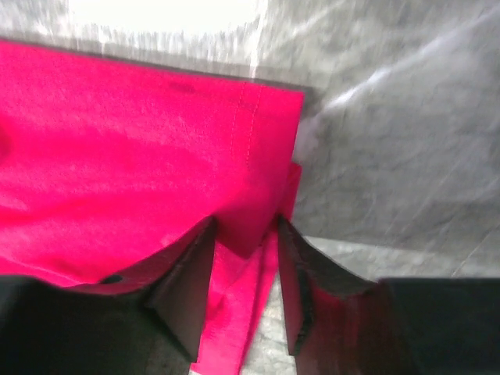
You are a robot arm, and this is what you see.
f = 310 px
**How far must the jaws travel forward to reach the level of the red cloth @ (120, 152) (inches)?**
0.9 in

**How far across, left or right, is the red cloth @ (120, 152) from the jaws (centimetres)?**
Left 5.9 cm

